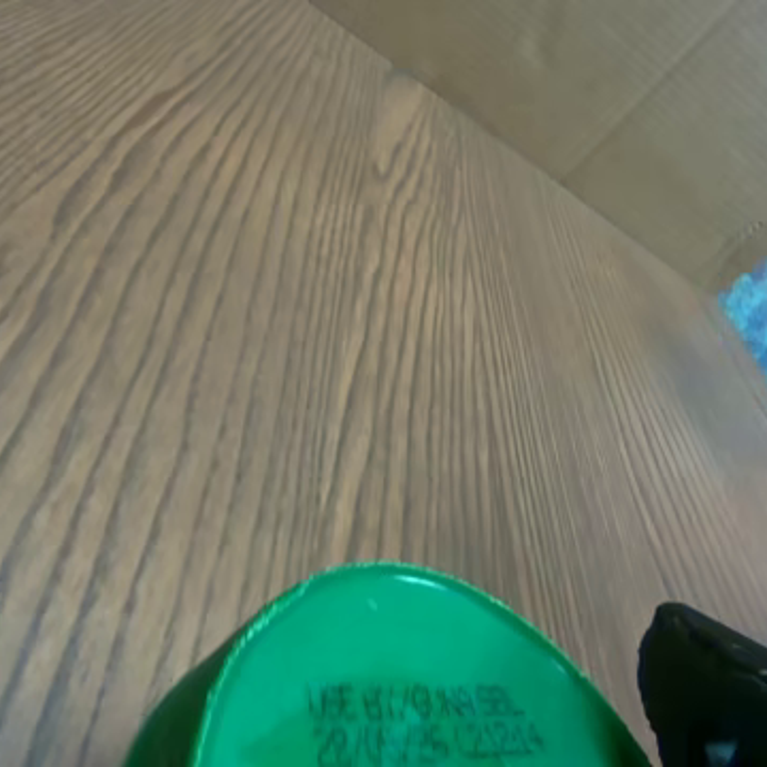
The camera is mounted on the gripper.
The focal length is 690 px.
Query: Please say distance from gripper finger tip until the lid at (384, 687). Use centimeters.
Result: 2.4
